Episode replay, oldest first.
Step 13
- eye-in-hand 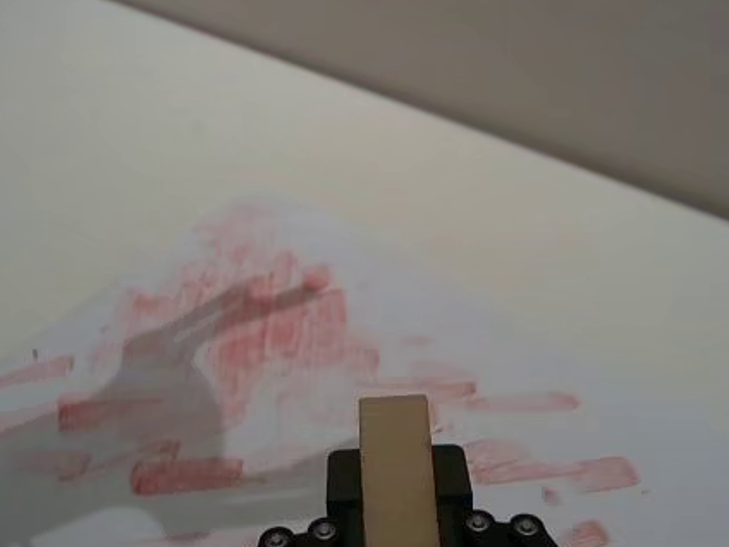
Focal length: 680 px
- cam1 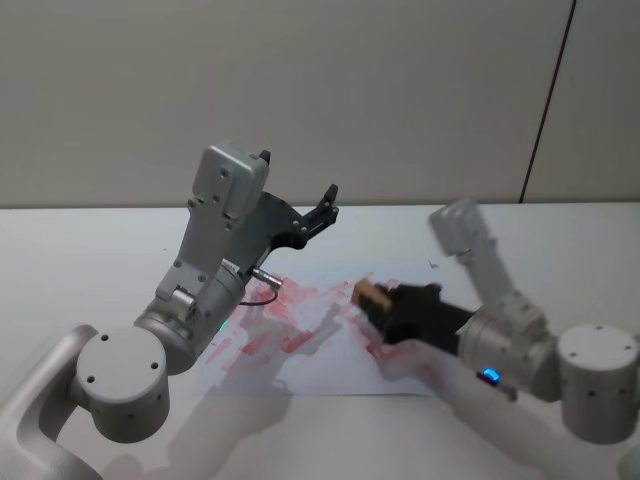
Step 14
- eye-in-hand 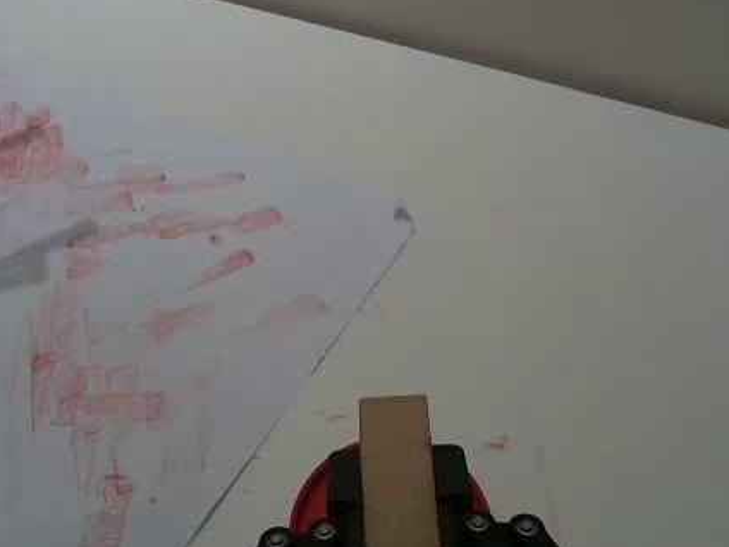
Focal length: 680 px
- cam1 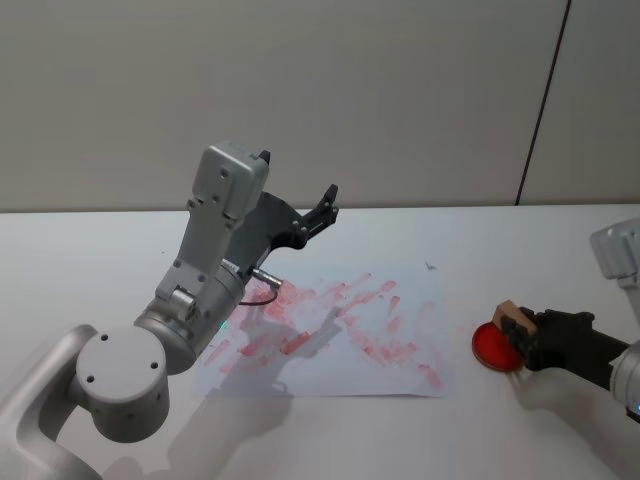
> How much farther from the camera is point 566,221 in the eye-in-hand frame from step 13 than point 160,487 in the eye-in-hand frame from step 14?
9.6 cm
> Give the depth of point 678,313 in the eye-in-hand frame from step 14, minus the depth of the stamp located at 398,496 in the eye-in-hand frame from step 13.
13.5 cm
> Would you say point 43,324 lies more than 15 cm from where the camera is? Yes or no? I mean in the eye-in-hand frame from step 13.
yes
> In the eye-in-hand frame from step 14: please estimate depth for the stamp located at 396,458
15.5 cm
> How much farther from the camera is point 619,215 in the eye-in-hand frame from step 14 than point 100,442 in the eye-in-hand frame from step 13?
5.5 cm
